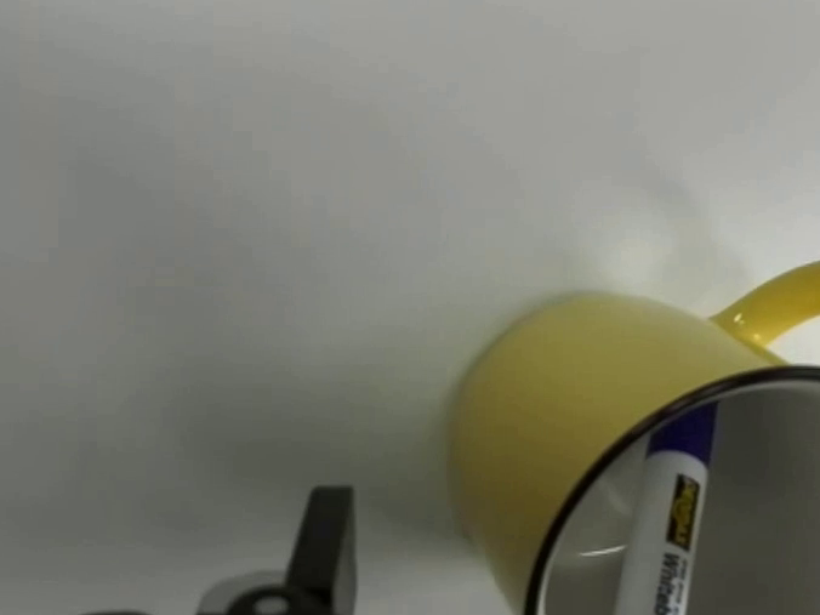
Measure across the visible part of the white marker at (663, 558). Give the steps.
Actual size ~ 1.4 cm
Endpoints: (626, 552), (693, 563)
Apparent size = sqrt((693 - 626)**2 + (563 - 552)**2) = 68 px
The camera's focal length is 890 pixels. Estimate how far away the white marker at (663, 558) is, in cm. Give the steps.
Distance from the camera = focal length * actual size / apparent size = 890 * 1.4 / 68 = 18.3 cm
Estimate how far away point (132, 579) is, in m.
0.25
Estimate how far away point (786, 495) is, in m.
0.23
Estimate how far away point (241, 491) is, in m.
0.24
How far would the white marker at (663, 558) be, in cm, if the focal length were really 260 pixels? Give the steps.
Distance from the camera = focal length * actual size / apparent size = 260 * 1.4 / 68 = 5.4 cm
